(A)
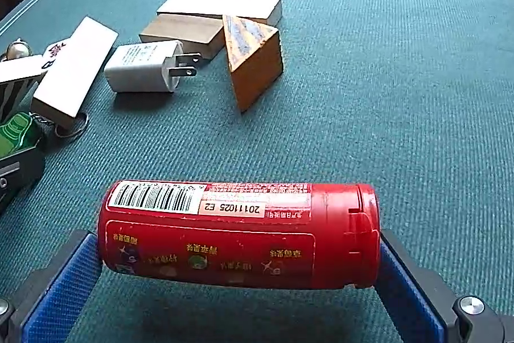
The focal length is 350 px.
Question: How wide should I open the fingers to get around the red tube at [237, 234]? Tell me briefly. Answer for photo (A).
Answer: About 3.3 centimeters across.

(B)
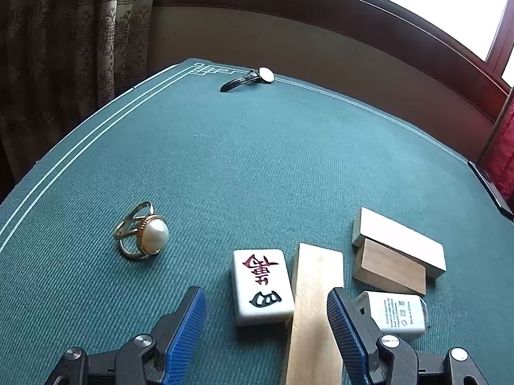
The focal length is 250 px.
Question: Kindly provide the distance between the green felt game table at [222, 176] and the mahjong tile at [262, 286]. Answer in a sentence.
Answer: It's about 11.1 centimeters.

